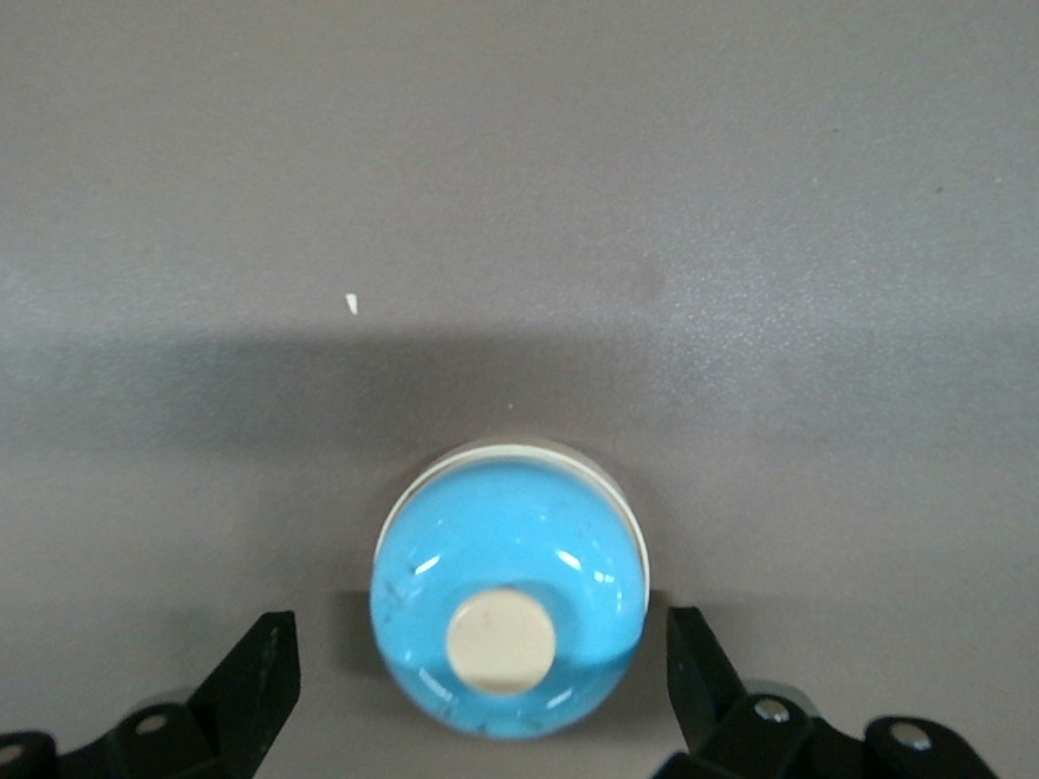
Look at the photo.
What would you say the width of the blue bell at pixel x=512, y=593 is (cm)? About 5.4 centimetres, judging by the image.
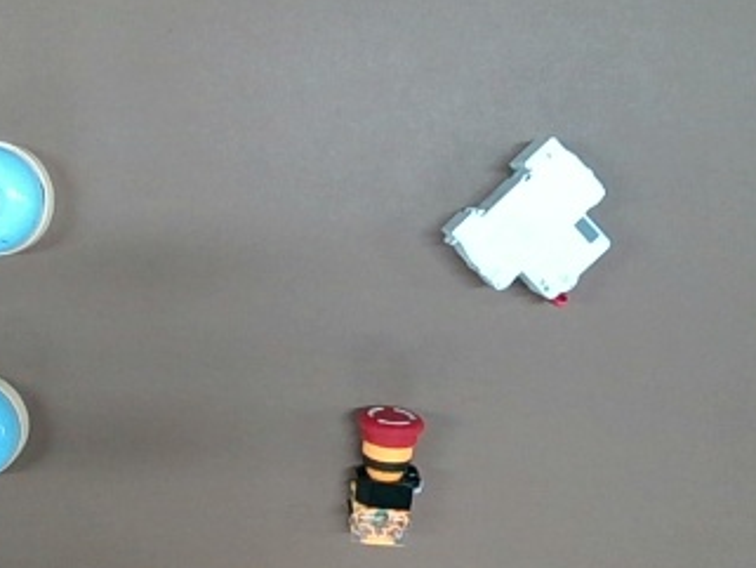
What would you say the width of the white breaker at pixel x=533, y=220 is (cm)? About 8.0 centimetres, judging by the image.
